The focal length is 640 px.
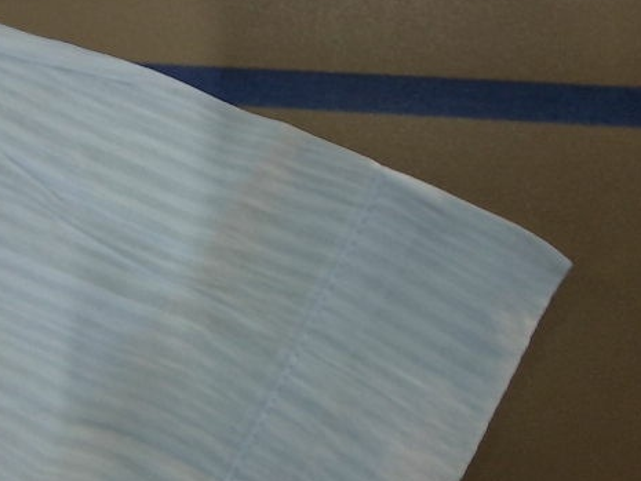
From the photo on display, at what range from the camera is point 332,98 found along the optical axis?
6.36 inches

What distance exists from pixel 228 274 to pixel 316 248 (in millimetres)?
23

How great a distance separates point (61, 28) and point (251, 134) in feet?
0.193

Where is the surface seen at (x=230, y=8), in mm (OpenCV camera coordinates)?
(-23, -60, 163)

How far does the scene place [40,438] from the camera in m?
0.161

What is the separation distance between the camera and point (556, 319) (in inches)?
6.26

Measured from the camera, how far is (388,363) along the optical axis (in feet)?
0.521

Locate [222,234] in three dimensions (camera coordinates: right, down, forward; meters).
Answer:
(-0.025, -0.001, 0.161)

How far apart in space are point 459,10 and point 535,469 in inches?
4.51

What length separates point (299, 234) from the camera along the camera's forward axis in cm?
16.0

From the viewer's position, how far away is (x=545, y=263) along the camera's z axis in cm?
15.9

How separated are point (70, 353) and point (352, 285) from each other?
0.074 meters

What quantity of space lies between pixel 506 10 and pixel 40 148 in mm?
125

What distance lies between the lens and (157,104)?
0.162 meters

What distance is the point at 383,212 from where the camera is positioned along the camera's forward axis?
0.523ft

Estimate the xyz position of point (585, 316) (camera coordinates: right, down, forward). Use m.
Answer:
(0.064, 0.018, 0.159)

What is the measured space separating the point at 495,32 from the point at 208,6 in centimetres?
7.4

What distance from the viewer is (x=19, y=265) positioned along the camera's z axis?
0.533 ft
